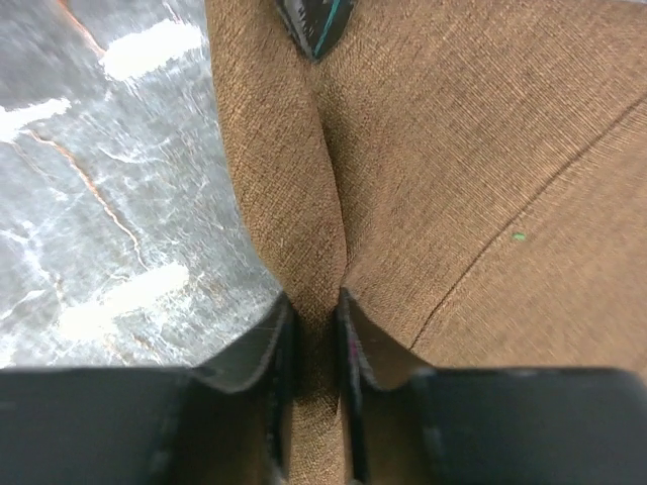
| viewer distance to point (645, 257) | 0.188 meters. |
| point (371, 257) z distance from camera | 0.157 meters. |
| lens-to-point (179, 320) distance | 0.153 meters. |
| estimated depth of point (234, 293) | 0.155 meters. |
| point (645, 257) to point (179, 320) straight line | 0.215 meters. |
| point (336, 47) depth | 0.131 meters. |
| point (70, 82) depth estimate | 0.123 meters. |
